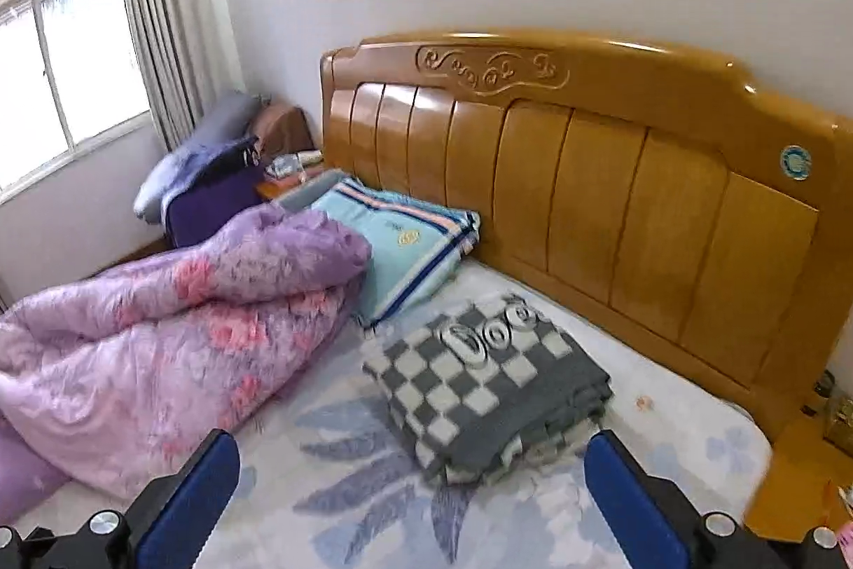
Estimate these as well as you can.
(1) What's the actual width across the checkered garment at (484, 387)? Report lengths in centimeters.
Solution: It's about 33.7 cm across.
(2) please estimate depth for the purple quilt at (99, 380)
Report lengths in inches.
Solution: 30.5 in or so.
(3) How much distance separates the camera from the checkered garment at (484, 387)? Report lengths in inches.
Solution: The camera is 28.0 in from the checkered garment at (484, 387).
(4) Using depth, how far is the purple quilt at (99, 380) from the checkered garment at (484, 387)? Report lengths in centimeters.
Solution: It's about 81.3 cm.
